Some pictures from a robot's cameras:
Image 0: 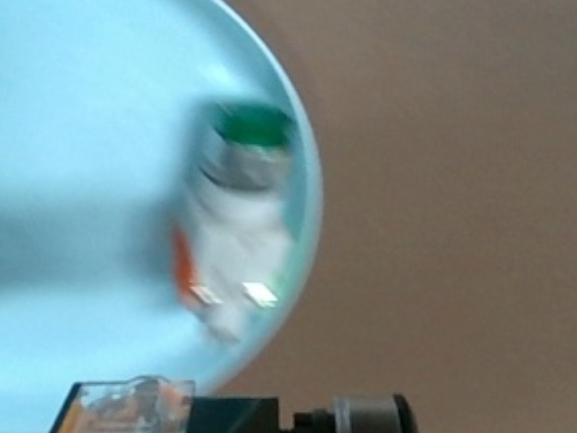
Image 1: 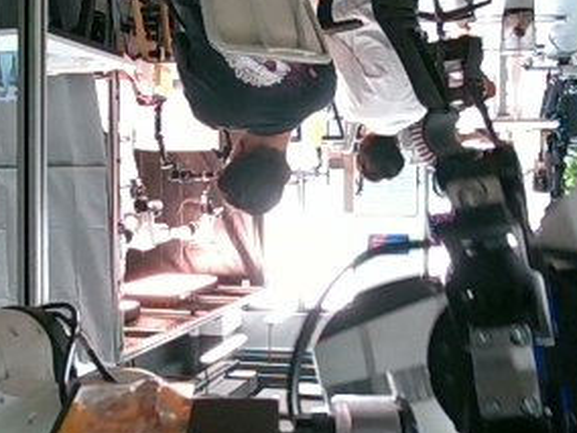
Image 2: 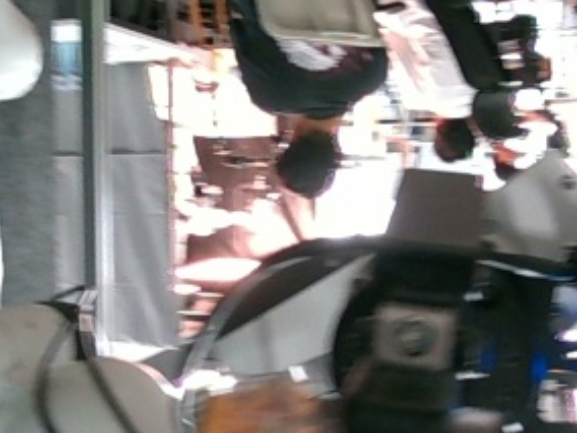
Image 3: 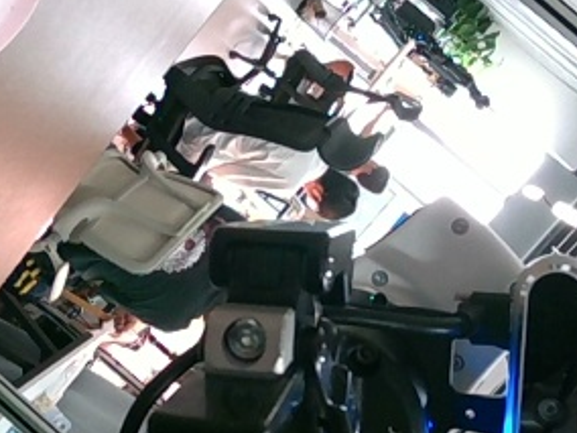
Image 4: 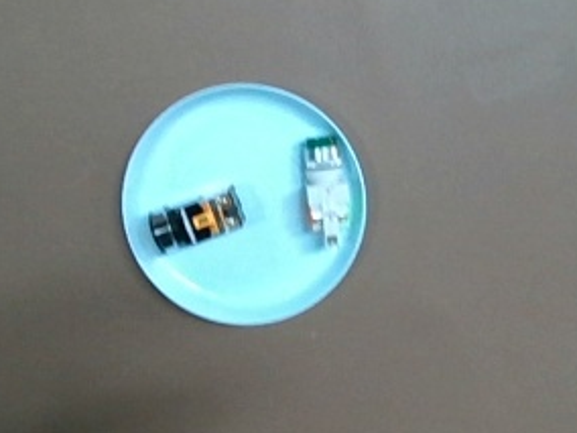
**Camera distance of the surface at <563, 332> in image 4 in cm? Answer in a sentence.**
The camera sees the surface at <563, 332> in image 4 at a depth of 63.3 cm.

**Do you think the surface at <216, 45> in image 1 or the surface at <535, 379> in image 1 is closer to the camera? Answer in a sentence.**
Between the surface at <216, 45> in image 1 and the surface at <535, 379> in image 1, the one that comes first in depth is the surface at <535, 379> in image 1.

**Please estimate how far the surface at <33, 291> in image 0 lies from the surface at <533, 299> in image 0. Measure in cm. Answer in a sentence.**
A string stretched from the surface at <33, 291> in image 0 to the surface at <533, 299> in image 0 would measure 21.0 cm.

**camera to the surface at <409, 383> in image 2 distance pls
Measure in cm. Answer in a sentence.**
In camera coordinates, the surface at <409, 383> in image 2 has a depth of 30.4 cm.

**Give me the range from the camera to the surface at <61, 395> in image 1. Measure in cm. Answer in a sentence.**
The camera sees the surface at <61, 395> in image 1 at a depth of 62.4 cm.

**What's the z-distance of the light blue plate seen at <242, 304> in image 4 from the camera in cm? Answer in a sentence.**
The light blue plate seen at <242, 304> in image 4 has a depth from the camera of 62.3 cm.

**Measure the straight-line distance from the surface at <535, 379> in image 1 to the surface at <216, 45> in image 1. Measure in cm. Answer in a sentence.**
Taking depth into account, the surface at <535, 379> in image 1 and the surface at <216, 45> in image 1 are 188.2 cm apart.

